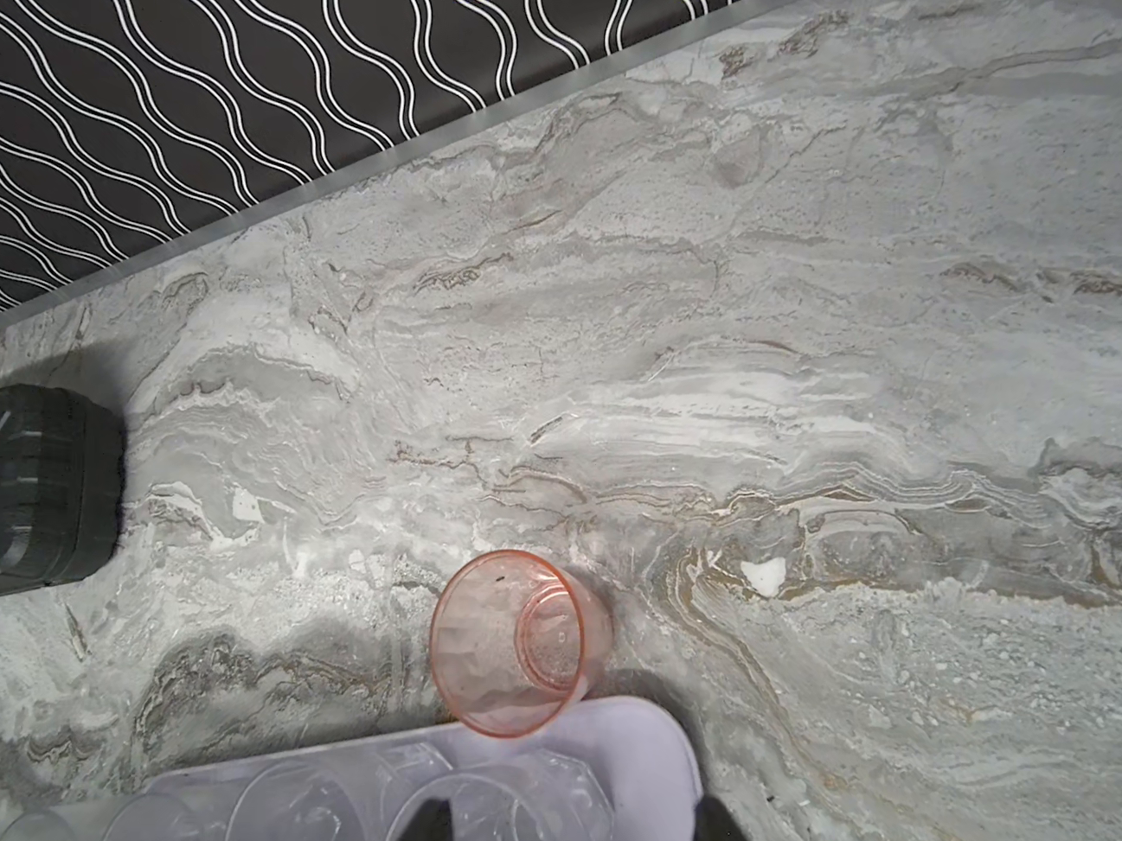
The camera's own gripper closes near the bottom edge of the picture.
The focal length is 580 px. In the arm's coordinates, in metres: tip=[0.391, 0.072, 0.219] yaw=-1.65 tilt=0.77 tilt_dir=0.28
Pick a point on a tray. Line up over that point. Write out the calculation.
Tray: at (618, 733)
Where the gripper would land: (714, 720)
Error right in the image ≈ -0.048 m
Error up in the image ≈ -0.007 m
Image right, in the arm's axes = (cos(yaw), sin(yaw)) = (cos(-1.65), sin(-1.65)) = (-0.079, -0.997)
Image up, in the arm's axes = (-sin(yaw), cos(yaw)) = (0.997, -0.079)
Move = error right * image right + error up * image up = -0.048 * (-0.079, -0.997) + (-0.007) * (0.997, -0.079) = (-0.003, 0.048) m
New position = tip + move = (0.391, 0.072) + (-0.003, 0.048) = (0.388, 0.120) m
Distance to move = sqrt((-0.003)^2 + 0.048^2) = 0.048 m
Lined up before moving (within 0.02 m)? 0.048 >= 0.02, so no
